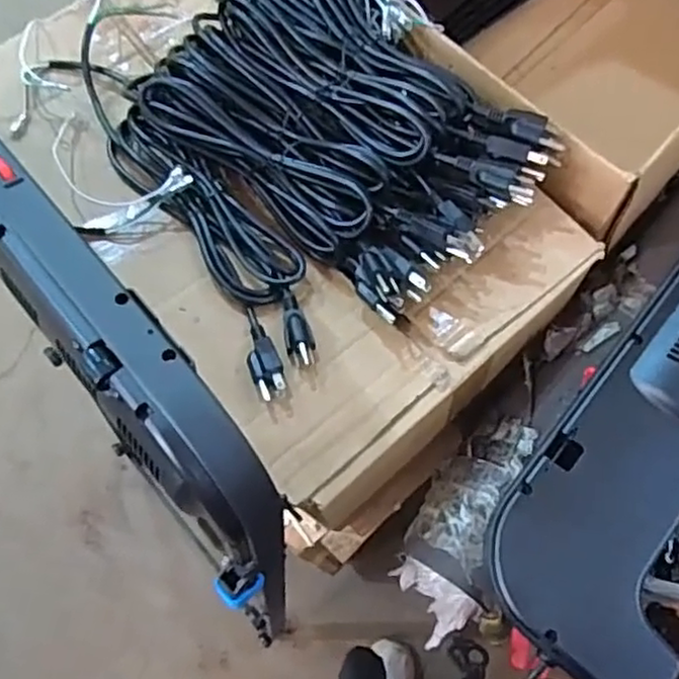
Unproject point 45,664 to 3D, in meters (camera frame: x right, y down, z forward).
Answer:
(-0.588, 0.653, 1.394)

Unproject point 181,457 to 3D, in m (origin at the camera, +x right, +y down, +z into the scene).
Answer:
(-0.093, 0.071, 0.410)

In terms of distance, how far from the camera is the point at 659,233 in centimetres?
65.1

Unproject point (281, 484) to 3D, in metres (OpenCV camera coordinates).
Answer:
(-0.044, 0.113, 0.532)

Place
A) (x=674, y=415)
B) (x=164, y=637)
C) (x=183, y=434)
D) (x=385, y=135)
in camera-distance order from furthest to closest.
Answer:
(x=164, y=637) → (x=385, y=135) → (x=674, y=415) → (x=183, y=434)

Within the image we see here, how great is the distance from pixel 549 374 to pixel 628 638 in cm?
22.8

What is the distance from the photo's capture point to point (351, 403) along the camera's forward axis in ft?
1.816

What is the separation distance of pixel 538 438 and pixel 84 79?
0.534 meters

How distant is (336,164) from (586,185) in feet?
0.726

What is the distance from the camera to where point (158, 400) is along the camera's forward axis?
16.20 inches

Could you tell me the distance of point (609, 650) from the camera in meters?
0.474

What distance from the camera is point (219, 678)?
1319mm

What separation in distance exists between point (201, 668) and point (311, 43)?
46.91 inches

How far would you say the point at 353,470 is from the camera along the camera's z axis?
532 millimetres

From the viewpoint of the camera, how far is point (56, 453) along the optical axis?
150.5 centimetres

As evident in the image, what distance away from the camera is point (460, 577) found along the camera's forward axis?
0.547m

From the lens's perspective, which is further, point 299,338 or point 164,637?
point 164,637

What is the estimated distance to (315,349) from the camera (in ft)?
1.889

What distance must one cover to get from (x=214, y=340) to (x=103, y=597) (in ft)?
3.513

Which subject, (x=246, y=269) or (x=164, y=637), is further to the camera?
(x=164, y=637)

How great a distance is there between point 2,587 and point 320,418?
120.5cm

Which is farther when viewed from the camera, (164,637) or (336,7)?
(164,637)

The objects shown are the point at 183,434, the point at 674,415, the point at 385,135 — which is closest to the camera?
the point at 183,434
